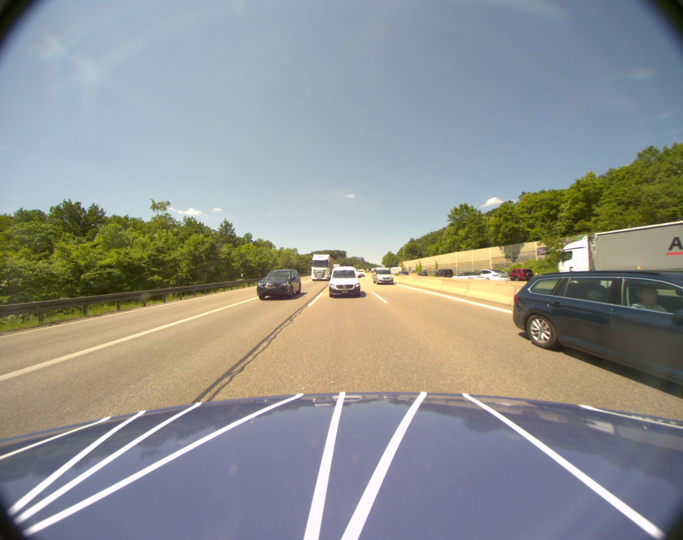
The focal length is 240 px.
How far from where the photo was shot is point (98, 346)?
5771mm

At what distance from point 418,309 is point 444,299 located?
363cm

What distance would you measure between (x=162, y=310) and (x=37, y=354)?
599 centimetres

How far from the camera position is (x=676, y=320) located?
2884 mm

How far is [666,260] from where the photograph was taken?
12.9 metres

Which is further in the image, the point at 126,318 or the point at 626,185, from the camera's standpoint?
the point at 626,185

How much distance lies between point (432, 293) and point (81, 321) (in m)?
17.1

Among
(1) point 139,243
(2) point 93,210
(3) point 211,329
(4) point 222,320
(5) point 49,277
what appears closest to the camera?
(3) point 211,329

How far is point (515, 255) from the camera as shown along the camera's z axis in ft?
153

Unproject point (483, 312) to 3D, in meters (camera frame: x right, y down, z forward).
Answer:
(5.14, 1.46, 8.76)

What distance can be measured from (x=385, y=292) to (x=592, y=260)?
14.5 meters

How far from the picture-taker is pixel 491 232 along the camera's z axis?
50.9m

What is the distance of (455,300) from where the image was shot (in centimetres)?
1218

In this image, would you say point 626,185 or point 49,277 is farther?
point 626,185

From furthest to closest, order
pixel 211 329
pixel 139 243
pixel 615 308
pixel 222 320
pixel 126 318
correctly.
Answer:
pixel 139 243 > pixel 126 318 > pixel 222 320 > pixel 211 329 > pixel 615 308

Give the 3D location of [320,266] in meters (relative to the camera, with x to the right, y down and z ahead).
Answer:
(-3.25, -0.89, 35.22)

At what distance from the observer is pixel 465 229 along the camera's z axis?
56.9 metres

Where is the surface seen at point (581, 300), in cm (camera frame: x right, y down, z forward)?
(418, 48, 421)

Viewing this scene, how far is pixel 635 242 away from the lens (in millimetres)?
14324

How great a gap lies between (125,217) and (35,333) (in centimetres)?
5536

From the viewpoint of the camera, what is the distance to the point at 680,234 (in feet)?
40.8

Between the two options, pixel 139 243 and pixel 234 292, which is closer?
pixel 234 292

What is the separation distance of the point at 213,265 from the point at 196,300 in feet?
62.8
